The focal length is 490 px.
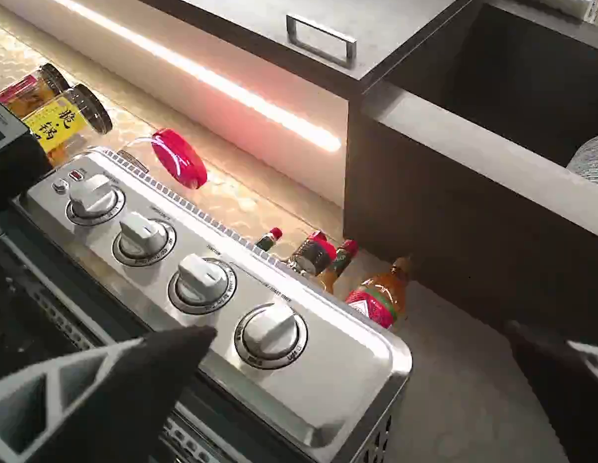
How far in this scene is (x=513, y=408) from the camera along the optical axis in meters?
0.658

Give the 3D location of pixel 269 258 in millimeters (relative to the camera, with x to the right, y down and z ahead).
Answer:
(-25, 22, 400)

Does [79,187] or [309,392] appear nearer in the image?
[309,392]

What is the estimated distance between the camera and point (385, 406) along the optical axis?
32.2cm

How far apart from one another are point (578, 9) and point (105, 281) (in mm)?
833

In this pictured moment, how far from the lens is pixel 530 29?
0.747 metres

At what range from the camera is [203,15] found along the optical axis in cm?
69.2

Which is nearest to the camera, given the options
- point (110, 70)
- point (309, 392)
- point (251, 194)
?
point (309, 392)

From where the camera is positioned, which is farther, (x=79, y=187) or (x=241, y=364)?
(x=79, y=187)

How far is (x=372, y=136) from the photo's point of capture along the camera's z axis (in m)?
0.627

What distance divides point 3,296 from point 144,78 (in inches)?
30.48

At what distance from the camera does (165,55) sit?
0.934m

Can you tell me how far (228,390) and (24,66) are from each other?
123.3 centimetres

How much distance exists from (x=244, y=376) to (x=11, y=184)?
12.74 inches

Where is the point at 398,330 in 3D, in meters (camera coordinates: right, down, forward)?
(0.152, 0.156, 0.743)

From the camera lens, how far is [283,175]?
0.953 meters

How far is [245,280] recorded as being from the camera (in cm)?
37.8

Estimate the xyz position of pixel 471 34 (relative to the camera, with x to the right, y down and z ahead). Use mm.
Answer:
(301, -350, 801)

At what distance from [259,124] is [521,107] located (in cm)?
49.5

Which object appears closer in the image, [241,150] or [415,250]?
[415,250]

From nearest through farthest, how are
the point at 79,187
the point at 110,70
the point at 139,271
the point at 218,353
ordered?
the point at 218,353 → the point at 139,271 → the point at 79,187 → the point at 110,70

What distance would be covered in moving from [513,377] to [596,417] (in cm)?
69.1

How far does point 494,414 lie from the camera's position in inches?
25.81
